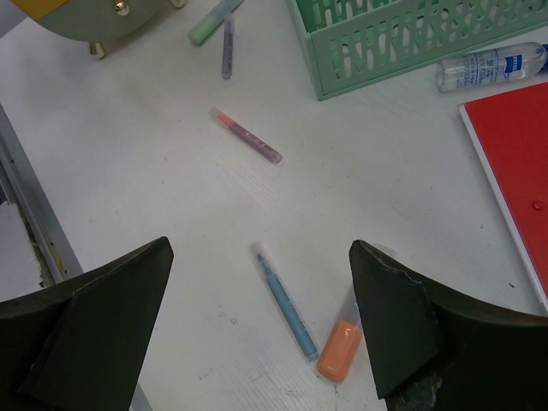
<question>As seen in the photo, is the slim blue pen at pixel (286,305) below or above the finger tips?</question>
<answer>The slim blue pen at pixel (286,305) appears below the finger tips in the photo.</answer>
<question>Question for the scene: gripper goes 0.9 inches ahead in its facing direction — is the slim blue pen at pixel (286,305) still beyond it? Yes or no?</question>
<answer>Yes</answer>
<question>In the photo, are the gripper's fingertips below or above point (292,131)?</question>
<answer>In the photo, the gripper's fingertips are below point (292,131).</answer>
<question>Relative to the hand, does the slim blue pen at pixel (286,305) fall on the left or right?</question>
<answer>From what I can see, right.</answer>
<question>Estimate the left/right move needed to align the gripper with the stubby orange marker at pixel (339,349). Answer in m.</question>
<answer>0.058 metres right, approximately.</answer>
